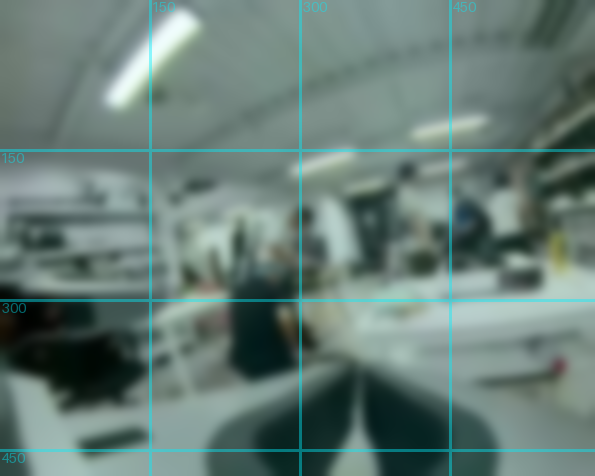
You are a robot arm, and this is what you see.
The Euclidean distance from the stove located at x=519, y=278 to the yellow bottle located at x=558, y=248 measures 28 cm.
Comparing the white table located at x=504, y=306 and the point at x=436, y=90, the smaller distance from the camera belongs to the white table located at x=504, y=306.
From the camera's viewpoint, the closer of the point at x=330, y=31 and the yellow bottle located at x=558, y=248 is the yellow bottle located at x=558, y=248.
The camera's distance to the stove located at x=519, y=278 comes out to 48 cm.
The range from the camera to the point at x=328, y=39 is 190 cm.
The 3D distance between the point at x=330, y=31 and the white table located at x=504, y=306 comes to 255 cm.
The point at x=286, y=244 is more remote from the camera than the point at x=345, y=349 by 47 cm.
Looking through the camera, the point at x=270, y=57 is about 213 cm away.
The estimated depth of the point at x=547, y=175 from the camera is 196 cm.
